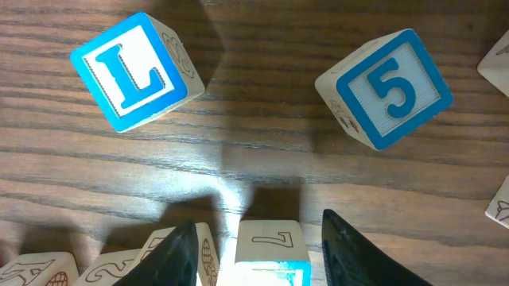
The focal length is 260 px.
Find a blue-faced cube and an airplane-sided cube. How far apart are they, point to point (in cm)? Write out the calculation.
Blue-faced cube: at (133, 64), depth ≈ 8.3 cm
Airplane-sided cube: at (273, 263), depth ≈ 9.9 cm
Gap in the image plane ≈ 8.6 cm
Depth gap = 9.9 − 8.3 = 1.6 cm
Distance = √(gap in the image plane² + depth gap²) = √(8.6² + 1.6²) = 8.7 cm
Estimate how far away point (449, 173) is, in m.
0.122
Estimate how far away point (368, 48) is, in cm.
9.1
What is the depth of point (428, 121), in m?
0.116
